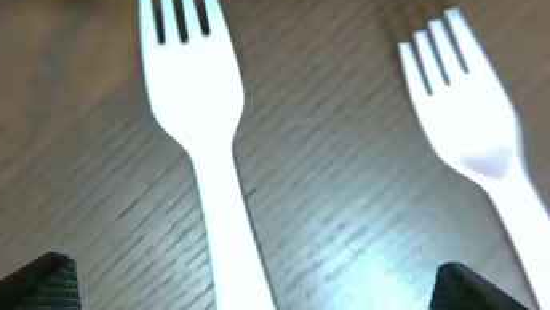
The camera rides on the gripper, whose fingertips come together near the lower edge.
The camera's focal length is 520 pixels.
What movement along the gripper's own three axes takes its tips to the white fork @ (456, 93)?
[1] right by 6 cm, up by 1 cm and forward by 7 cm
[2] left by 6 cm, up by 1 cm and forward by 7 cm
Answer:
[1] right by 6 cm, up by 1 cm and forward by 7 cm
